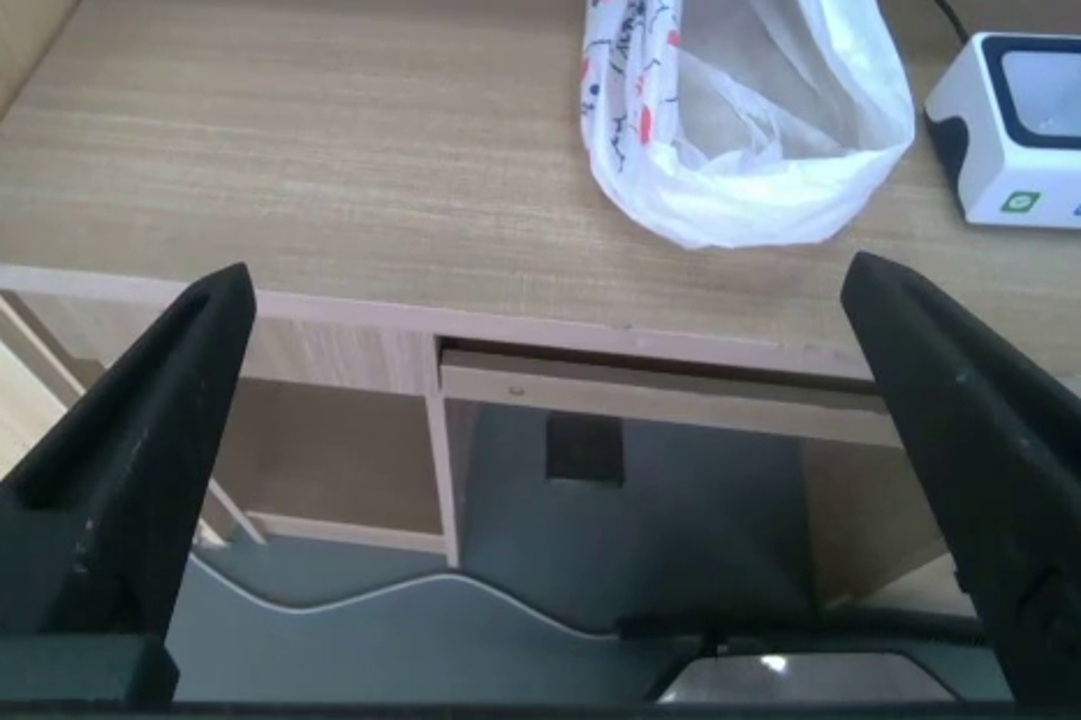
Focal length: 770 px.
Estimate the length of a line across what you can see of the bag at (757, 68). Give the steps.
True size ~ 18.7 cm
Endpoints: (582, 68), (901, 68)
Size in the image = 901 - 582 = 319 px
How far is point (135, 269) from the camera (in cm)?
45.4
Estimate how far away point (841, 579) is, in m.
0.967
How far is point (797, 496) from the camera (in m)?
1.117
